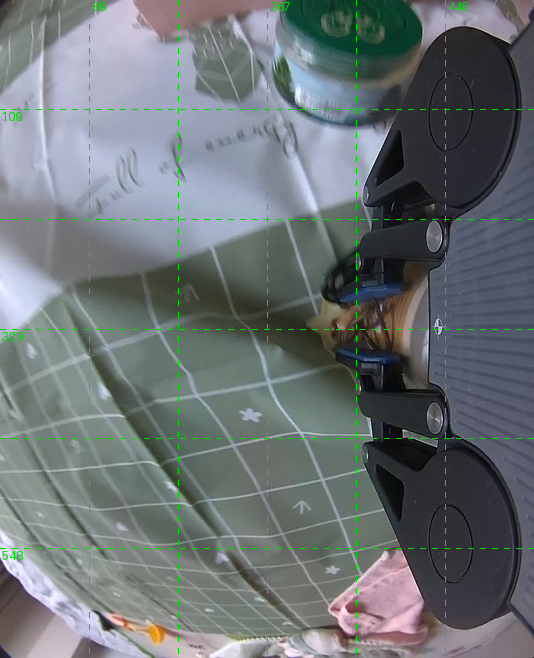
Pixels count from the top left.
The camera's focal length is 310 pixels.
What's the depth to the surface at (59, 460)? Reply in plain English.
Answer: The camera is separated from the surface at (59, 460) by 24.4 centimetres.
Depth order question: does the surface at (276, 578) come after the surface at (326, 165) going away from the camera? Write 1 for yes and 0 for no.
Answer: 1
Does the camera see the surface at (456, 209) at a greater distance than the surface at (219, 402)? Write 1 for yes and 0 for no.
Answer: 0
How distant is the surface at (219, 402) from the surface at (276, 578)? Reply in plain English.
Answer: Going straight from the surface at (276, 578) to the surface at (219, 402) covers 22.1 centimetres.
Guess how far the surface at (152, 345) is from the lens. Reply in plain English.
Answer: The estimated depth of the surface at (152, 345) from the camera is 17.7 centimetres.
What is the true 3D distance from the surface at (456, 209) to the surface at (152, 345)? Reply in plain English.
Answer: Going straight from the surface at (456, 209) to the surface at (152, 345) covers 17.0 centimetres.
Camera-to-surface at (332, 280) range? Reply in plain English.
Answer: The distance between the lens and the surface at (332, 280) is 17.0 centimetres.
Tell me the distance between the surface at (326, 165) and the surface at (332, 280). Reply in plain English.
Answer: The direct distance between the surface at (326, 165) and the surface at (332, 280) works out to 7.1 centimetres.
